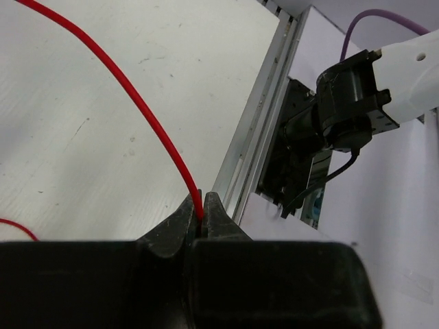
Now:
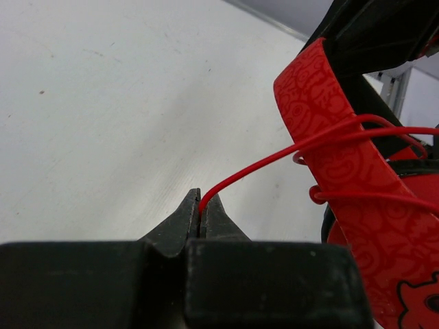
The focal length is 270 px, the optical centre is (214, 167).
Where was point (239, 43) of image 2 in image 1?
out of view
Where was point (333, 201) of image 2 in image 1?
moved
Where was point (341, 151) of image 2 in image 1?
moved
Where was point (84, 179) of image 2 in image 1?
out of view
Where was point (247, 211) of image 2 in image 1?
[85, 167]
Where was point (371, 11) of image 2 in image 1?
out of view
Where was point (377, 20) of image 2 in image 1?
moved
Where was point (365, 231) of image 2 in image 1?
moved
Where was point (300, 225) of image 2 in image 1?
[162, 183]
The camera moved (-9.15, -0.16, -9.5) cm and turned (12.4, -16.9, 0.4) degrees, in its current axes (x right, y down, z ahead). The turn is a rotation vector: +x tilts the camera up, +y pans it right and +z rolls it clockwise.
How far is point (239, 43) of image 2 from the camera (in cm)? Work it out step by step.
In image 1: out of view, so can't triangulate
Depth by eye ≈ 51.7 cm
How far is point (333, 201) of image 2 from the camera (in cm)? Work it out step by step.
In image 1: it moved, so can't triangulate
Depth by eye ≈ 12.1 cm
